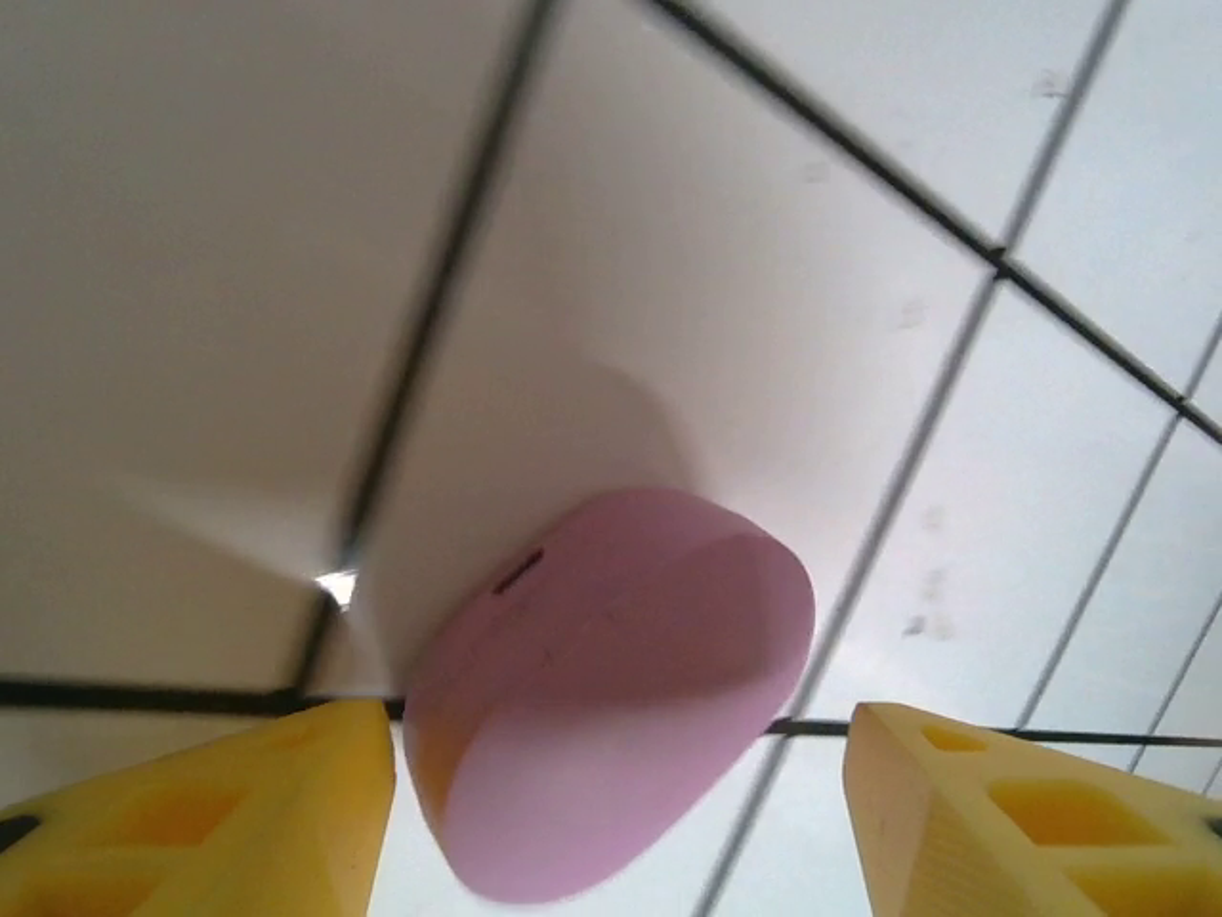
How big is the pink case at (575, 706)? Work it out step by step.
Actual size: about 5.3 cm
Edge pixels: (439, 843), (756, 526)
Size in the image = sqrt((756 - 439)^2 + (843 - 526)^2) = 448 px
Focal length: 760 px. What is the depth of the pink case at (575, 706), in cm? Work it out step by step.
Distance = focal length * actual size / size in the image = 760 * 5.3 / 448 = 9.0 cm
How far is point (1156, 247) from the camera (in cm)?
16.7
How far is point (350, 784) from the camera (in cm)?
7.8
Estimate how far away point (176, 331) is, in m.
0.078
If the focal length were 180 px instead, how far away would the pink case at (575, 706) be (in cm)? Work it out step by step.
Distance = focal length * actual size / size in the image = 180 * 5.3 / 448 = 2.1 cm
